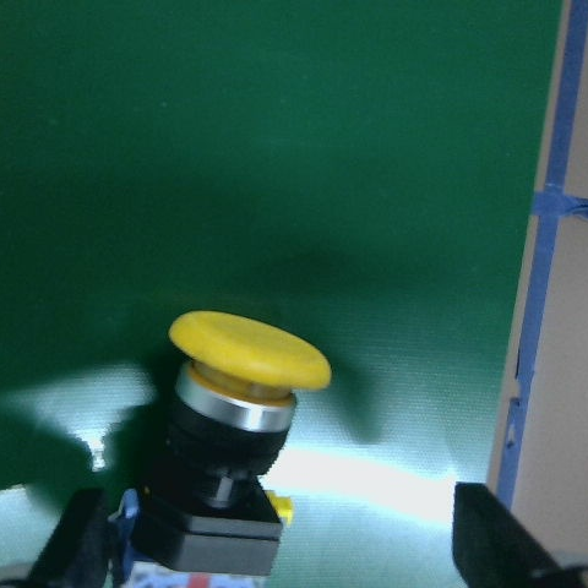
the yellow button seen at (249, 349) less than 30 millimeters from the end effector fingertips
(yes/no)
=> No
